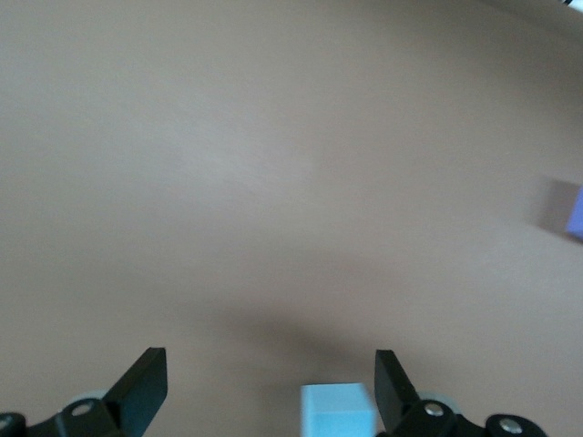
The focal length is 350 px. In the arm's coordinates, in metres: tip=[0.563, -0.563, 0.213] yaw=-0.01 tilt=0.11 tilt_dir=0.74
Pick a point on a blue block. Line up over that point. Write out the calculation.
Blue block: at (337, 410)
Where the gripper would land: (269, 277)
Error right in the image ~ 0.063 m
Error up in the image ~ -0.123 m
Image right, in the arm's axes = (cos(yaw), sin(yaw)) = (cos(-0.01), sin(-0.01)) = (1.000, -0.010)
Image up, in the arm's axes = (-sin(yaw), cos(yaw)) = (0.010, 1.000)
Move = error right * image right + error up * image up = 0.063 * (1.000, -0.010) + (-0.123) * (0.010, 1.000) = (0.062, -0.124) m
New position = tip + move = (0.563, -0.563) + (0.062, -0.124) = (0.625, -0.687) m
Distance to move = sqrt(0.062**2 + (-0.124)**2) = 0.139 m
Already lined up (within 0.02 m)? 0.139 >= 0.02, so no
